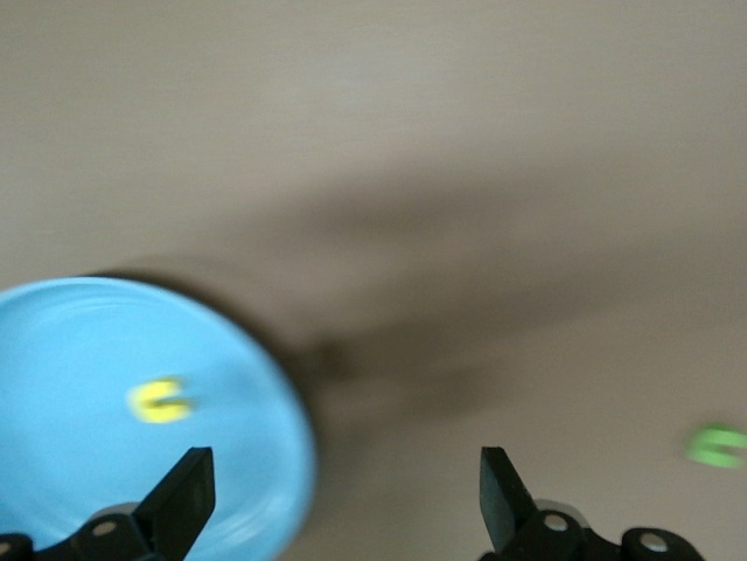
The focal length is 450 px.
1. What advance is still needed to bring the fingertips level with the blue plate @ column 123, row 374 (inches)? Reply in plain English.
The forward offset of the blue plate @ column 123, row 374 from the gripper's fingertips along the tool axis is 3.0 in.
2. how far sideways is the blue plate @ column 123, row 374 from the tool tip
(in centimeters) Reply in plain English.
The left/right displacement of the blue plate @ column 123, row 374 relative to the tool tip is 12.6 cm left.
